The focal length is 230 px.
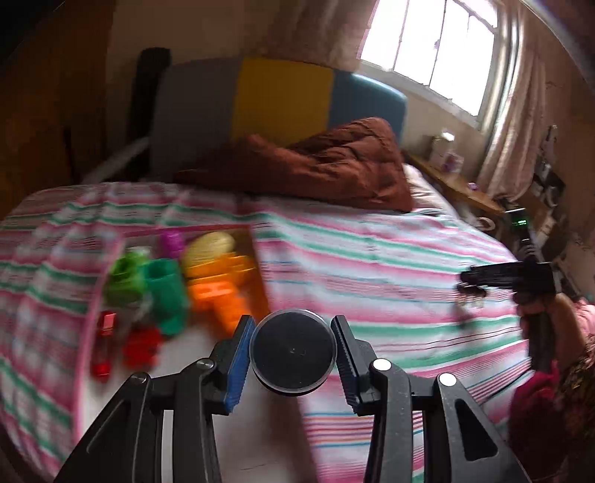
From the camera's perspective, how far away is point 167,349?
0.180 meters

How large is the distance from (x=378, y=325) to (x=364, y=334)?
27 mm

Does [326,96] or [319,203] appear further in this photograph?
[326,96]

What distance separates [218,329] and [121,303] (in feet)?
0.356

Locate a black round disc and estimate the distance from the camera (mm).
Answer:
[293, 349], 97 mm

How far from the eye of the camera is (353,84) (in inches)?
28.61

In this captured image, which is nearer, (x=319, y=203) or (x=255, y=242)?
(x=255, y=242)

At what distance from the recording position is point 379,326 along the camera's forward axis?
250mm

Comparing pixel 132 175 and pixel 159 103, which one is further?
pixel 132 175

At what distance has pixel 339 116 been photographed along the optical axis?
79.2 centimetres

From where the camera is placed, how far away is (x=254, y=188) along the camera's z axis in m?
0.406

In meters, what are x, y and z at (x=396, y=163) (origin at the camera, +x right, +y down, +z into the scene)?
(0.269, -0.249, 0.511)

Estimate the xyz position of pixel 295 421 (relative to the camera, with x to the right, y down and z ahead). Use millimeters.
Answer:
(3, 132, 153)

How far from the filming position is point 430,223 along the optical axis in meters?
0.484

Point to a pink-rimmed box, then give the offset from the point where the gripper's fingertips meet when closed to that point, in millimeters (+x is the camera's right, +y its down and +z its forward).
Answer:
(208, 229), offset (-109, -74, 153)

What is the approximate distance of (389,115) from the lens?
80.1cm

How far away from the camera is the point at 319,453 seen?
135mm

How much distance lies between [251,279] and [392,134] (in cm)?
62.5

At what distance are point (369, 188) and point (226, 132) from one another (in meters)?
0.659
